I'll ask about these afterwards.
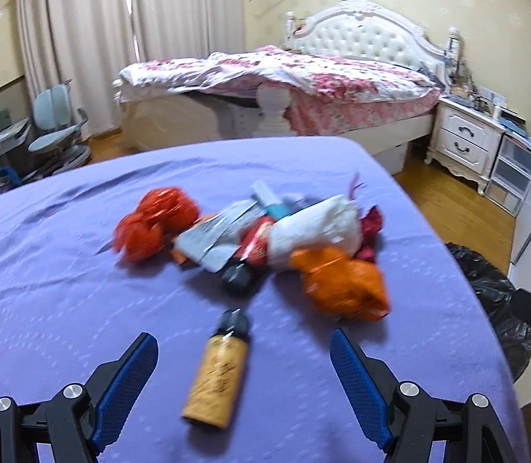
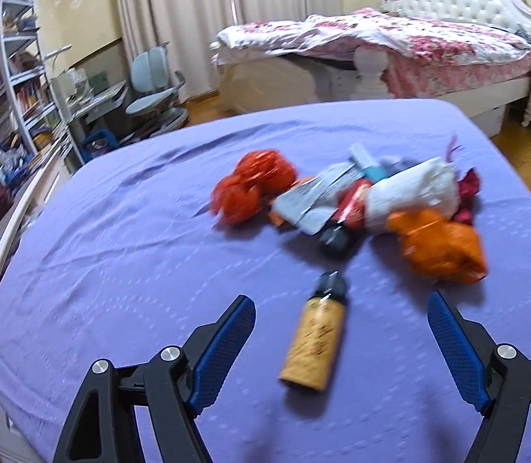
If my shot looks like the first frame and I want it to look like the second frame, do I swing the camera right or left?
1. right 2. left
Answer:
2
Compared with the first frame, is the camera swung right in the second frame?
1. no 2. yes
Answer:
1
